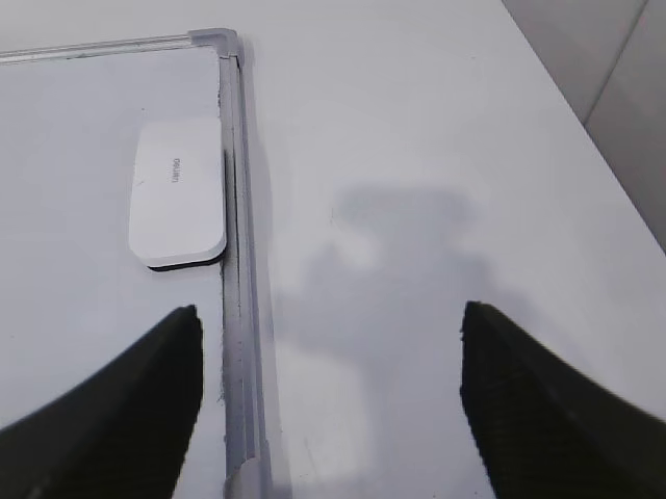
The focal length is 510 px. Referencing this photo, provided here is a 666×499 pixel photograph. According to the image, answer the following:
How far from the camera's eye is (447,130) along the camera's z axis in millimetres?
434

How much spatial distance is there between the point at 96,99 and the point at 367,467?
1.239 feet

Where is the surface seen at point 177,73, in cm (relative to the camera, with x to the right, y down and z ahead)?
(-14.6, -14.5, 47.5)

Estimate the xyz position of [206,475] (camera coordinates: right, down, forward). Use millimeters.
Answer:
(-66, 126, 263)

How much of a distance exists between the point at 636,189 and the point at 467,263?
48.6 centimetres

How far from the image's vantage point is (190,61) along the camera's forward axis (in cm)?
48.5

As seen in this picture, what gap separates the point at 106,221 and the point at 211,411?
0.552 ft

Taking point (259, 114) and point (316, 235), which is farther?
point (259, 114)

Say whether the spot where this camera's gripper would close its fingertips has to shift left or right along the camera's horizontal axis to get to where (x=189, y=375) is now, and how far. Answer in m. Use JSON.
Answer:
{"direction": "left", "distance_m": 0.030}

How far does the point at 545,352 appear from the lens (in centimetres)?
9.5

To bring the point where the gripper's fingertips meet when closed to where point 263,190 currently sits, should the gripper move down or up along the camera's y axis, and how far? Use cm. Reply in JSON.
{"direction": "up", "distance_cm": 5.6}

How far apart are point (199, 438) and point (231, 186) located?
0.18 m

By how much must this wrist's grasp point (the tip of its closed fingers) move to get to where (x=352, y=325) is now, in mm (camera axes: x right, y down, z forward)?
(12, 36, 206)

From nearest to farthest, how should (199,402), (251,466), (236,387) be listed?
1. (199,402)
2. (251,466)
3. (236,387)

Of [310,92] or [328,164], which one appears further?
[310,92]

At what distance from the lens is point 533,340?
9.9 cm

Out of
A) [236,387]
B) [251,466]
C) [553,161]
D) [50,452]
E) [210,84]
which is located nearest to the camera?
[50,452]

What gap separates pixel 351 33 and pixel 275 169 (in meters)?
0.20

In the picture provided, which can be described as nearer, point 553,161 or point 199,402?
point 199,402

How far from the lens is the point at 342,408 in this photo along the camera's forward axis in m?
0.30

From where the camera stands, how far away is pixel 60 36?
0.52m

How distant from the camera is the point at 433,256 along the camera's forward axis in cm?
35.9

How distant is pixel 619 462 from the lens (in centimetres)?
6.2

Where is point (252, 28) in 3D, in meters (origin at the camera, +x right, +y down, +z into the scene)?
(-0.085, -0.207, 0.527)

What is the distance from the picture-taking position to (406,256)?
35.9 centimetres

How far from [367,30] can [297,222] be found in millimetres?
253

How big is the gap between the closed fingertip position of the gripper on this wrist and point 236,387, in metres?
0.19
